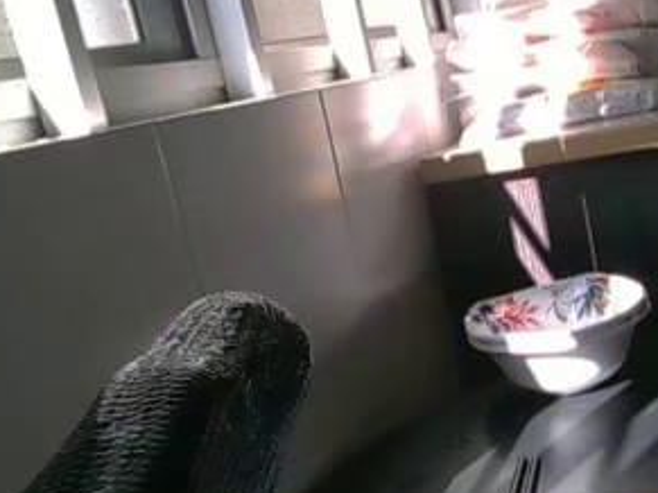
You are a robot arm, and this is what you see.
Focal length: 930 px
depth check: point (x=292, y=197) vs point (x=645, y=277), which is farther
point (x=645, y=277)
Does point (x=473, y=111) appear closer to the camera than point (x=430, y=55) in this picture? Reply YES or NO.
YES.
When you look at this picture and think about how far things are from the camera, which would you say is nearer, point (x=331, y=193) or point (x=589, y=111)?
point (x=331, y=193)
What's the distance to point (x=485, y=236) from the camera position? Measure in m. Digits only.
0.838
